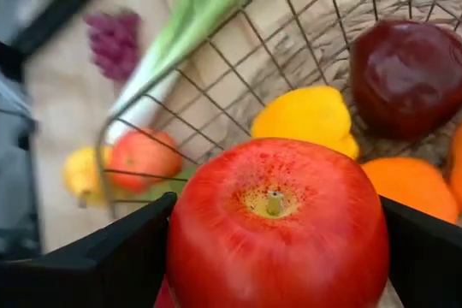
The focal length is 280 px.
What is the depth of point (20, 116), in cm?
51.0
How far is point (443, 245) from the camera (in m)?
0.069
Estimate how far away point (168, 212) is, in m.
0.091
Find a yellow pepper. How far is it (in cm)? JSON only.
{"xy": [306, 119], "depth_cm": 19.6}
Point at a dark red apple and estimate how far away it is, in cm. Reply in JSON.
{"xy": [413, 76], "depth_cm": 17.6}
